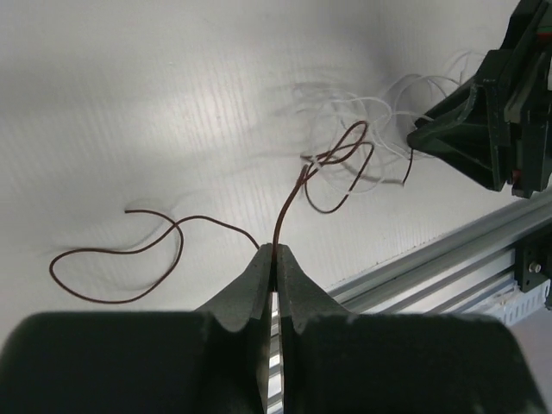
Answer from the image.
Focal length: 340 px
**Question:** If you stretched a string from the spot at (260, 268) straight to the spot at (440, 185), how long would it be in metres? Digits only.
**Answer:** 0.263

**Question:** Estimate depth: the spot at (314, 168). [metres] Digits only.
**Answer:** 0.255

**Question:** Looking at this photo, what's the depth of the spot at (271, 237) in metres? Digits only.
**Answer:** 0.257

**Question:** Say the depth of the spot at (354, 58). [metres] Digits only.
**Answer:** 0.243

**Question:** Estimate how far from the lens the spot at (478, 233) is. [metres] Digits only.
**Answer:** 0.349

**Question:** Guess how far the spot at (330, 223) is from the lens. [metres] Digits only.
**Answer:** 0.274

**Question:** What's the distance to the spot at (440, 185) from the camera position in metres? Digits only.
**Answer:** 0.309

